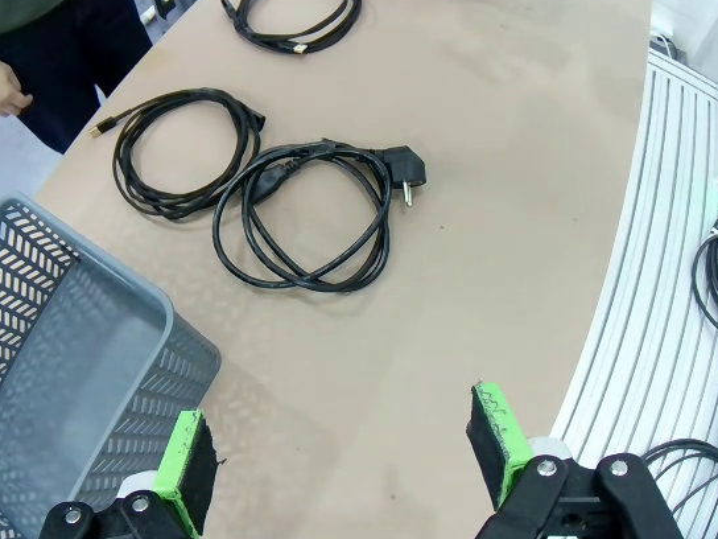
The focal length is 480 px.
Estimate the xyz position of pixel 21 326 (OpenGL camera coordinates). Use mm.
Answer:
(-340, -60, -396)

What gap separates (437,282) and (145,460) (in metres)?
0.286

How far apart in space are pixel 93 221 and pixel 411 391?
0.368 m

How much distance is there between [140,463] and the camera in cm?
32.2

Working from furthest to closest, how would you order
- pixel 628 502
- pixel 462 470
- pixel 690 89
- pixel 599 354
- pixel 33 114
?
pixel 33 114 > pixel 690 89 > pixel 599 354 > pixel 462 470 > pixel 628 502

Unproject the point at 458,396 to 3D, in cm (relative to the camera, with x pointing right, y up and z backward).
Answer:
(8.3, -10.5, -37.8)

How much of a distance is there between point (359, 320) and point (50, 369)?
31.0 centimetres

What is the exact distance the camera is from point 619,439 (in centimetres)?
48.8

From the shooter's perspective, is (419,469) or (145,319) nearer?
(419,469)

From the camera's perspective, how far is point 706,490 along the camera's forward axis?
0.445 metres

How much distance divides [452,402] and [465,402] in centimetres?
1.1

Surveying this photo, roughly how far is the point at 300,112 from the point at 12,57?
597mm

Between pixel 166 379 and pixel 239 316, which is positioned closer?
pixel 166 379

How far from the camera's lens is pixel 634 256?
0.561 m

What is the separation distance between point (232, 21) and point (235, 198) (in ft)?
0.891

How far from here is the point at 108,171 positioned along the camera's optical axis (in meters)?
0.475

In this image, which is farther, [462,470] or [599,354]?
[599,354]

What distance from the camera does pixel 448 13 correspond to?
52.9cm

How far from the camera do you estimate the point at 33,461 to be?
363 mm

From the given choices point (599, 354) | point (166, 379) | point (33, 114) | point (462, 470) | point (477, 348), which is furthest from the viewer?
point (33, 114)

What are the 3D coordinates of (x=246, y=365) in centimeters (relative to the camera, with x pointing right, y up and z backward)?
(-9.6, -8.2, -39.6)

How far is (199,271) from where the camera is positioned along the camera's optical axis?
0.428 meters

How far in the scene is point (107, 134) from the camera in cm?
49.4
